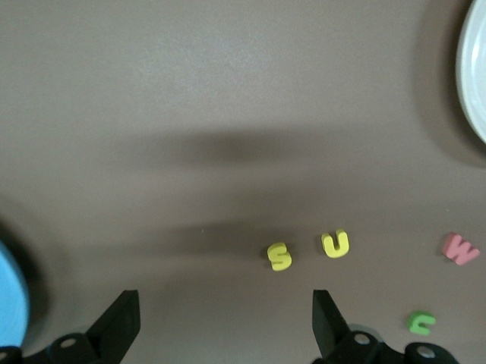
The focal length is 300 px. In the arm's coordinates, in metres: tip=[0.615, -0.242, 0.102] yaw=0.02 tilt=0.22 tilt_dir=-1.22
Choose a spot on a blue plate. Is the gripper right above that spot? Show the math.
Blue plate: pixel (14, 293)
Spot straight below the gripper: (225, 218)
Offset right in the picture ≈ -0.191 m
Offset up in the picture ≈ -0.057 m
Picture right, in the arm's axes = (cos(yaw), sin(yaw)) = (cos(0.02), sin(0.02)) = (1.000, 0.020)
Picture up, in the arm's axes = (-sin(yaw), cos(yaw)) = (-0.020, 1.000)
Move = offset right * picture right + offset up * picture up = -0.191 * (1.000, 0.020) + (-0.057) * (-0.020, 1.000) = (-0.190, -0.061) m
New position = tip + move = (0.615, -0.242) + (-0.190, -0.061) = (0.425, -0.303) m
Length of the move = sqrt((-0.190)^2 + (-0.061)^2) = 0.200 m
Lined up (within 0.02 m)? 0.200 >= 0.02, so no
